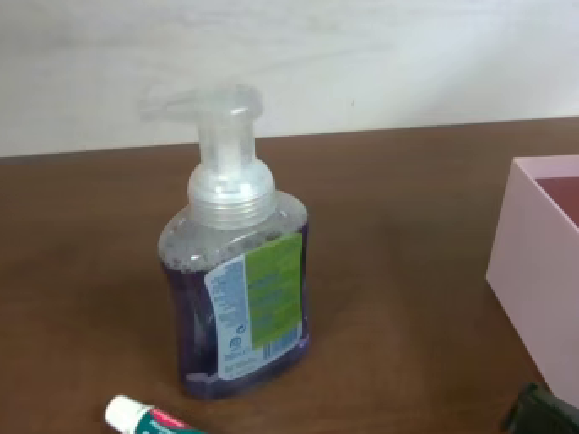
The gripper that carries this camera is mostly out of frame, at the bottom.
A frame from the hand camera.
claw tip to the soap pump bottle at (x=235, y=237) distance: 0.163 m
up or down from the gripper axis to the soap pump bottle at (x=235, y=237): down
